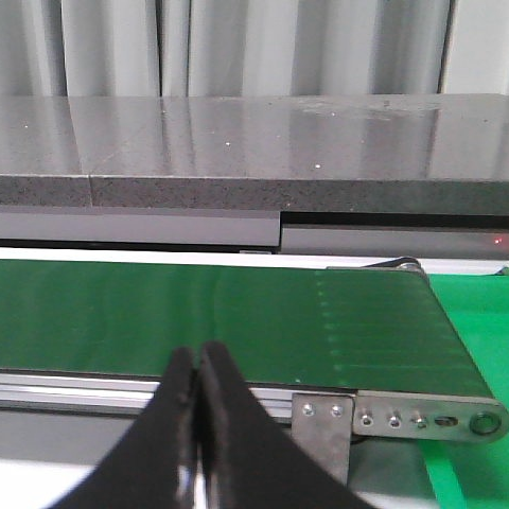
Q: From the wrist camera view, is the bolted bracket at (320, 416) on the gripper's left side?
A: no
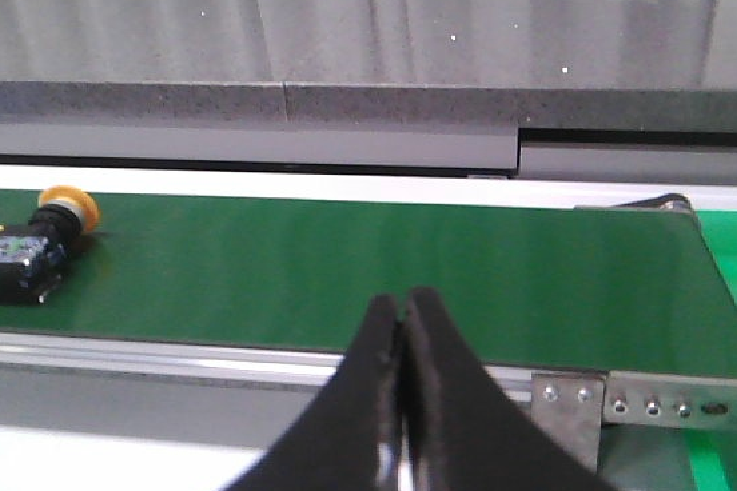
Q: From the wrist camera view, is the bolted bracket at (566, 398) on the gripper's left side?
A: no
